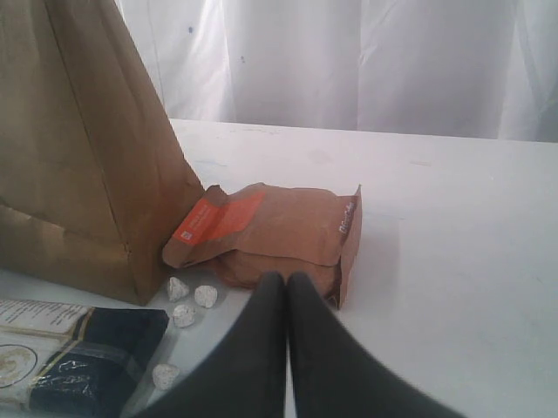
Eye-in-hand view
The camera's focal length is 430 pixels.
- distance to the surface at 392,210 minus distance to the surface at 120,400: 219mm.
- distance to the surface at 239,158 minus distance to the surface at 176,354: 302mm.
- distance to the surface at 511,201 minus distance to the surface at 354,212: 120mm.
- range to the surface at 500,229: 474mm.
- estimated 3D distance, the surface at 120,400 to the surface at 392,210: 347mm.
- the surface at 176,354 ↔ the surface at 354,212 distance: 197mm.
